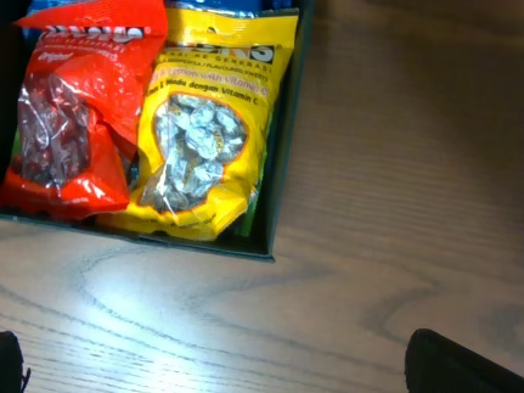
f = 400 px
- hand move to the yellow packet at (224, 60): right 9 mm, then up 58 mm, then forward 189 mm
